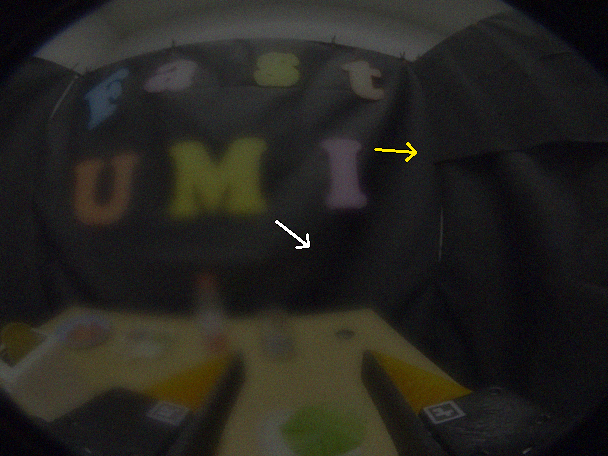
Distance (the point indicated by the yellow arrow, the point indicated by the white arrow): 617 mm
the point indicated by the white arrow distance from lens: 881 mm
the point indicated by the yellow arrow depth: 876 mm
